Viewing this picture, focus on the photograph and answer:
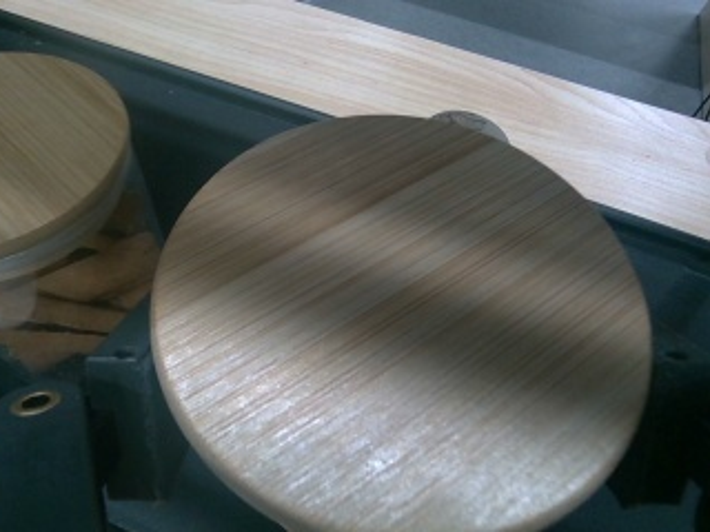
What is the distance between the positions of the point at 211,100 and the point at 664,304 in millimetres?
217

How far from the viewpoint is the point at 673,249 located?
211 mm

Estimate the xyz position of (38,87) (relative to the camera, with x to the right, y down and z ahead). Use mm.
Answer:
(-75, -43, 111)

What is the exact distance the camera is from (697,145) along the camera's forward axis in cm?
27.0

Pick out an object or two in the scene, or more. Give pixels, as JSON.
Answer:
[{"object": "wood-lidded jar", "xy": [402, 322]}]

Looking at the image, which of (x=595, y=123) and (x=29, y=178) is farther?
(x=595, y=123)

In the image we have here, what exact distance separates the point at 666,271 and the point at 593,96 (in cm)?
12.5

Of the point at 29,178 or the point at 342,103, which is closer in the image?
the point at 29,178

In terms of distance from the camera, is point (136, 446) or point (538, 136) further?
point (538, 136)

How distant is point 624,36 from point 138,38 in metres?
1.62

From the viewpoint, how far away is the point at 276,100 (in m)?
0.23

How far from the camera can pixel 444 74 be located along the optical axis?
0.907 feet

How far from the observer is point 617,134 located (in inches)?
10.46

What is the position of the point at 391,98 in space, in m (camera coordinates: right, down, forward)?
(0.019, -0.089, 0.258)

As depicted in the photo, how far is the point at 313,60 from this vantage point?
267 mm

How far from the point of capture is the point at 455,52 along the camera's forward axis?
0.29 meters

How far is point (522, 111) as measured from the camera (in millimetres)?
266

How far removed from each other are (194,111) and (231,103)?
0.02 metres
